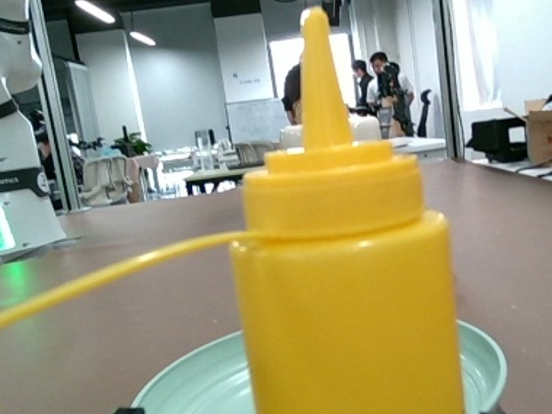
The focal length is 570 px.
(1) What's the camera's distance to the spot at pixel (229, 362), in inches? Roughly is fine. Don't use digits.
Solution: Fourteen inches
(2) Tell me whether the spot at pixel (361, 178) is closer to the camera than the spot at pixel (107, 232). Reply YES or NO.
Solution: YES
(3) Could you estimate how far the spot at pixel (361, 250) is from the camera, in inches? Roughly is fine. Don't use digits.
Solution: Four inches
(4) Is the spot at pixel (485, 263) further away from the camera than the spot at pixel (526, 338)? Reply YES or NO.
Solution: YES
